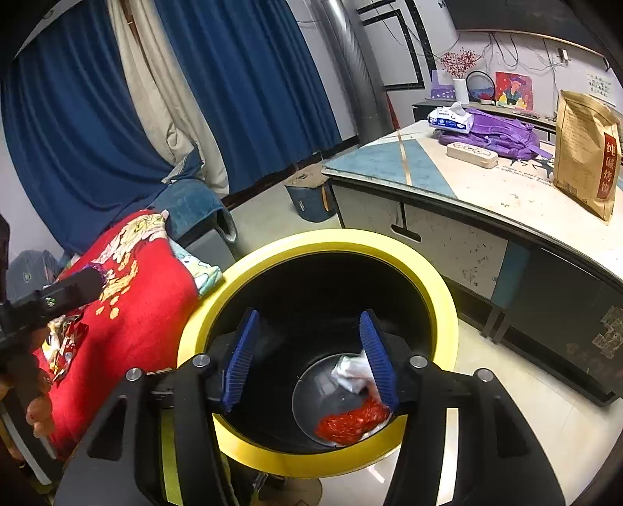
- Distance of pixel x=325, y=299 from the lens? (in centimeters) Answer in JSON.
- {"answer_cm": 33.1}
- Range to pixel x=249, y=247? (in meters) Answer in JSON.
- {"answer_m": 1.393}
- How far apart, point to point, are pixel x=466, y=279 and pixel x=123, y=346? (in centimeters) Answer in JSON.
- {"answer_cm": 69.0}
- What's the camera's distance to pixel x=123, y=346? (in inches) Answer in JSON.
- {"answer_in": 7.3}
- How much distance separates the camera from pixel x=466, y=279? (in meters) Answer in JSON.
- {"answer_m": 0.519}
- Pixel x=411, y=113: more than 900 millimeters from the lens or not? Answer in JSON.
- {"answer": true}
